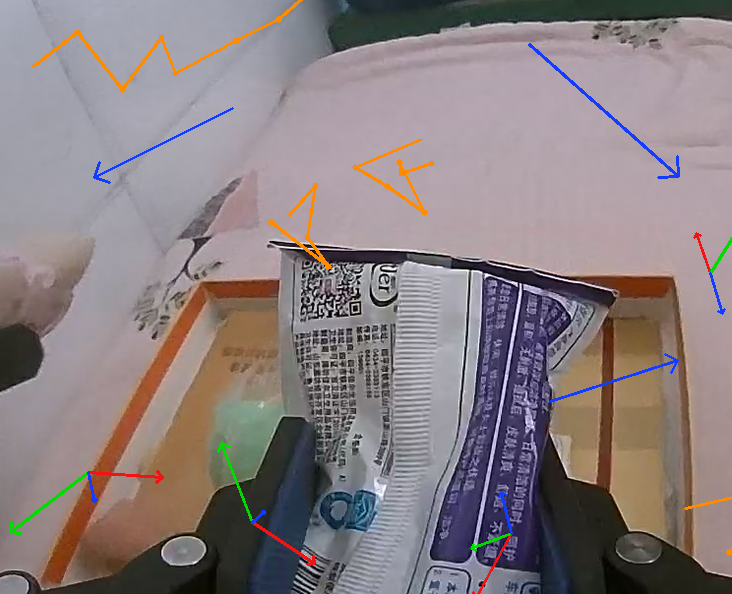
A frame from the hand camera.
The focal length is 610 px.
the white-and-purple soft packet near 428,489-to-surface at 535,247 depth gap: 287 mm
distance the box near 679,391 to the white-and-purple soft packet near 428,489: 207 mm
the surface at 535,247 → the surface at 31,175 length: 367 mm
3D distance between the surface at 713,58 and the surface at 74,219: 595 mm
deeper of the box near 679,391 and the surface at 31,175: the surface at 31,175
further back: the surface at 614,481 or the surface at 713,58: the surface at 713,58
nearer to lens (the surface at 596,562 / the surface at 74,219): the surface at 596,562
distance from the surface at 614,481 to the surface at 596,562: 199 mm
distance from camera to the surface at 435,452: 101 mm
